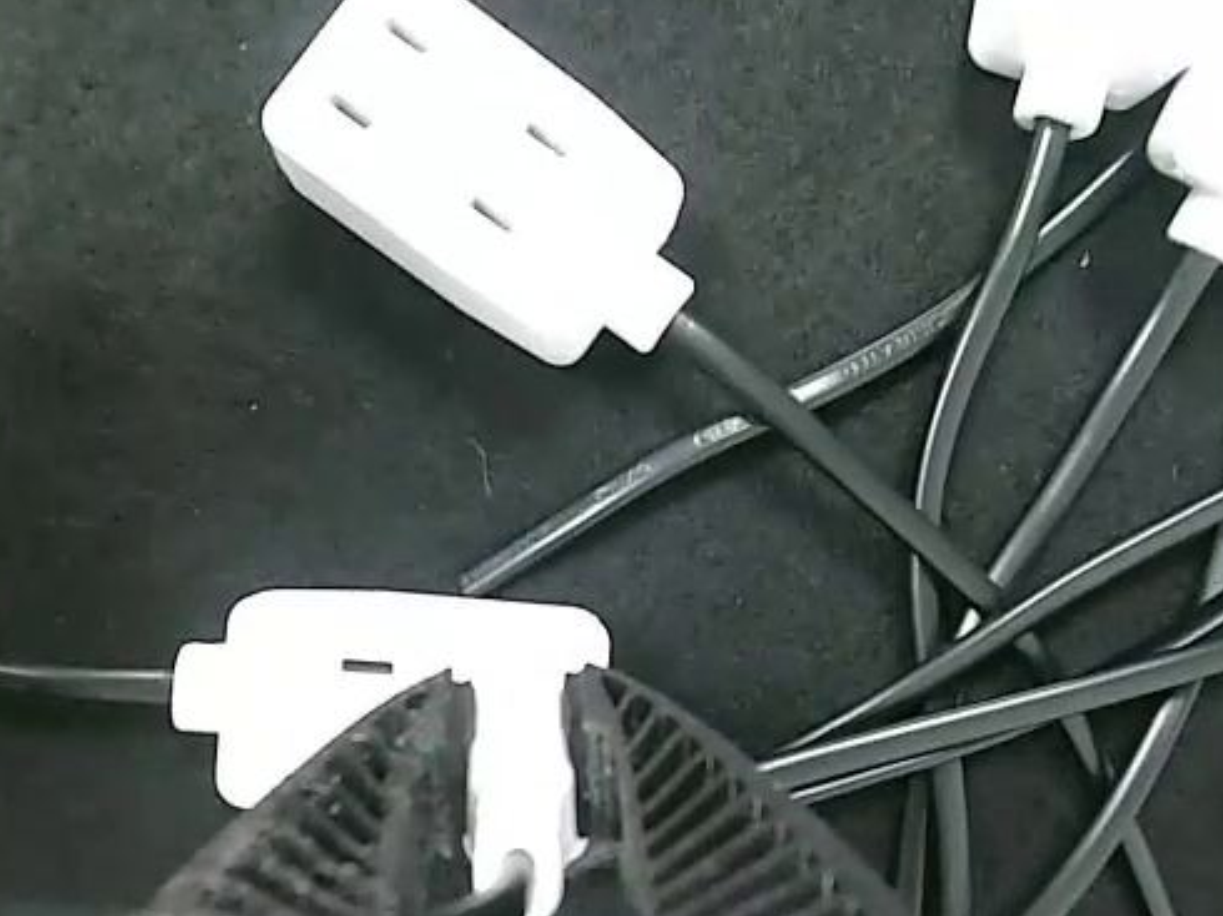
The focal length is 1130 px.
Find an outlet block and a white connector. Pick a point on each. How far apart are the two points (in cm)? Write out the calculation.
Outlet block: pixel (477, 195), depth ≈ 14.5 cm
White connector: pixel (390, 670), depth ≈ 14.6 cm
Offset across the image ≈ 6.2 cm
Depth offset = 14.6 - 14.5 = 0.1 cm
Total distance = sqrt(offset across the image^2 + depth offset^2) = sqrt(6.2^2 + 0.1^2) = 6.2 cm
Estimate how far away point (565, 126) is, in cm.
14.5
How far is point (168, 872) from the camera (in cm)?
16.4
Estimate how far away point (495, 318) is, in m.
0.153
